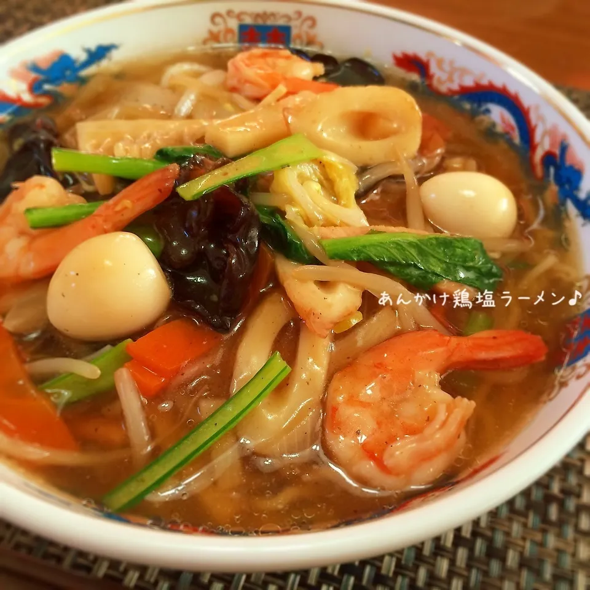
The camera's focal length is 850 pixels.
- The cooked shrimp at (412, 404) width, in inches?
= 1.3
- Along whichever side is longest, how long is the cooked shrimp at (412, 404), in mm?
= 52
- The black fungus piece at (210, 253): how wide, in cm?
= 2.4
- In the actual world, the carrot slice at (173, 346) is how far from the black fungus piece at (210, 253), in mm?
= 25
